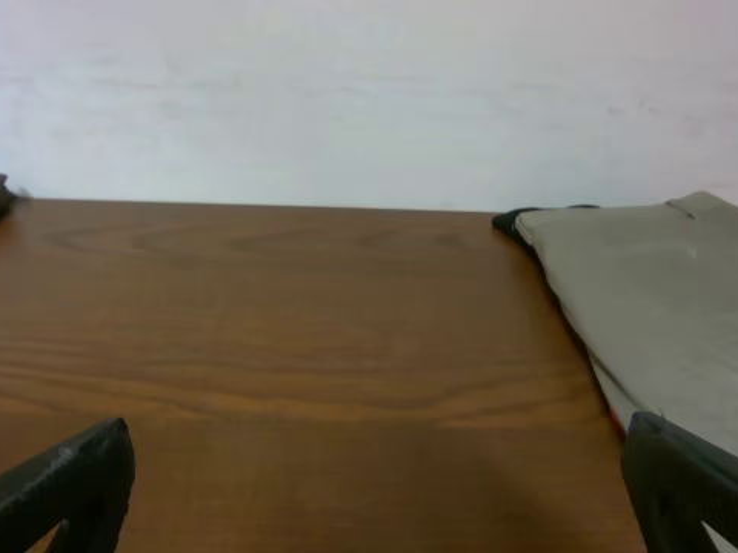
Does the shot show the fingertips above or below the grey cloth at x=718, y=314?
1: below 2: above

1

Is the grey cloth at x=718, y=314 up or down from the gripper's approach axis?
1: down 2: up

1

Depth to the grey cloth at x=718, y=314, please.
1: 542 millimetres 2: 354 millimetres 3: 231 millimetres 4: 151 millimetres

2

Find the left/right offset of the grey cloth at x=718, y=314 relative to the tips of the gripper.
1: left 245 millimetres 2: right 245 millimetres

2

